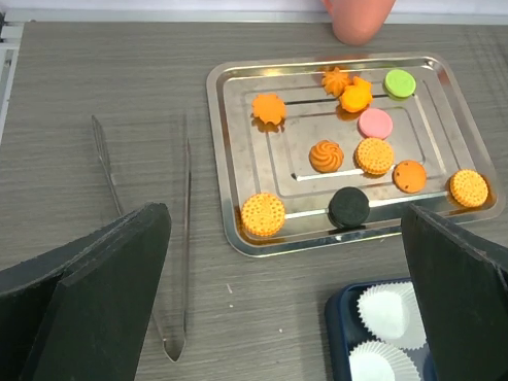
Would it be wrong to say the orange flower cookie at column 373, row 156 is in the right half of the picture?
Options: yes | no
no
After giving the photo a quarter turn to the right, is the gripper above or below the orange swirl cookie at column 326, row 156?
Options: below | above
above
